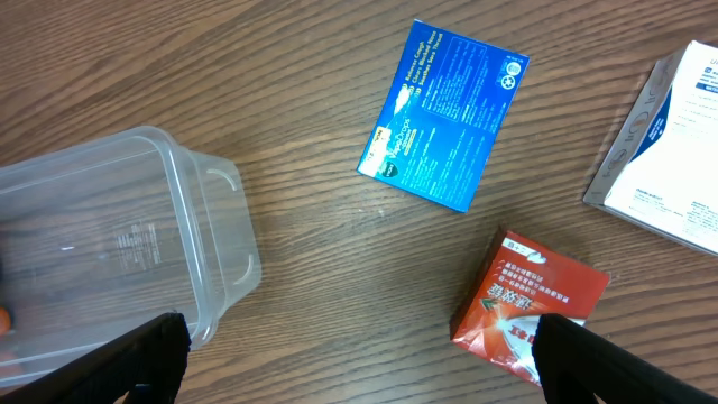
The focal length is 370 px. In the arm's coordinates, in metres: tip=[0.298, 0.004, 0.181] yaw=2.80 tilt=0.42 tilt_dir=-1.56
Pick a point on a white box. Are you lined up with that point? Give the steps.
White box: at (654, 185)
Where the gripper would land: (394, 236)
Error right in the picture ≈ 0.160 m
Error up in the picture ≈ 0.041 m
Picture right, in the arm's axes = (cos(yaw), sin(yaw)) = (cos(2.80), sin(2.80)) = (-0.942, 0.335)
Picture up, in the arm's axes = (-sin(yaw), cos(yaw)) = (-0.335, -0.942)
Move = error right × picture right + error up × picture up = 0.160 × (-0.942, 0.335) + 0.041 × (-0.335, -0.942) = (-0.164, 0.015) m
Goal = tip + move = (0.298, 0.004) + (-0.164, 0.015) = (0.134, 0.019) m
Distance to move = √((-0.164)² + 0.015²) = 0.165 m
Lined up (within 0.02 m)? 0.165 ≥ 0.02, so no
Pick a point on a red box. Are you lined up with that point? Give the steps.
Red box: at (532, 284)
Where the gripper would land: (394, 236)
Error right in the picture ≈ 0.093 m
Error up in the picture ≈ -0.025 m
Picture right, in the arm's axes = (cos(yaw), sin(yaw)) = (cos(2.80), sin(2.80)) = (-0.942, 0.335)
Picture up, in the arm's axes = (-sin(yaw), cos(yaw)) = (-0.335, -0.942)
Move = error right × picture right + error up × picture up = 0.093 × (-0.942, 0.335) + (-0.025) × (-0.335, -0.942) = (-0.079, 0.055) m
Goal = tip + move = (0.298, 0.004) + (-0.079, 0.055) = (0.219, 0.059) m
Distance to move = √((-0.079)² + 0.055²) = 0.096 m
Lined up (within 0.02 m)? 0.096 ≥ 0.02, so no
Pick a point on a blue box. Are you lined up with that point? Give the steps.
Blue box: at (457, 79)
Where the gripper would land: (394, 236)
Error right in the picture ≈ 0.042 m
Error up in the picture ≈ 0.112 m
Picture right, in the arm's axes = (cos(yaw), sin(yaw)) = (cos(2.80), sin(2.80)) = (-0.942, 0.335)
Picture up, in the arm's axes = (-sin(yaw), cos(yaw)) = (-0.335, -0.942)
Move = error right × picture right + error up × picture up = 0.042 × (-0.942, 0.335) + 0.112 × (-0.335, -0.942) = (-0.077, -0.091) m
Goal = tip + move = (0.298, 0.004) + (-0.077, -0.091) = (0.221, -0.087) m
Distance to move = √((-0.077)² + (-0.091)²) = 0.119 m
Lined up (within 0.02 m)? 0.119 ≥ 0.02, so no
